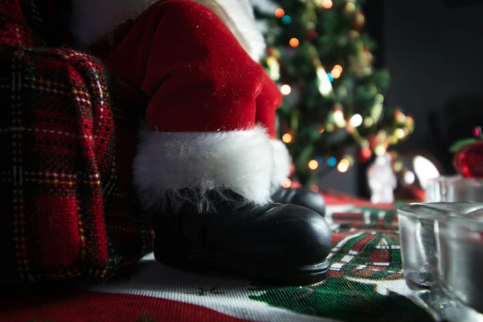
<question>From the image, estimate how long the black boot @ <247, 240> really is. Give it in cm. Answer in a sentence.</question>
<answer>The estimate for the length of the black boot @ <247, 240> is 7.8 cm.</answer>
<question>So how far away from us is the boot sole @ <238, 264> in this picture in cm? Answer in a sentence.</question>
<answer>Measured from the camera, the boot sole @ <238, 264> is 19.4 cm away.</answer>
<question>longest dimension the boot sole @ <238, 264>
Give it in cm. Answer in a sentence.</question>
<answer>At its longest, the boot sole @ <238, 264> measures roughly 7.8 cm.</answer>
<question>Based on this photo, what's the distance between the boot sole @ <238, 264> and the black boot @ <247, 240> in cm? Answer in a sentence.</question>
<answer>The black boot @ <247, 240> lies at a distance from the boot sole @ <238, 264> of about 1.3 cm.</answer>
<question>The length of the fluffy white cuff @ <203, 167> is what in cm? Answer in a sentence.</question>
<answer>The longest visible dimension of the fluffy white cuff @ <203, 167> is 6.5 cm.</answer>
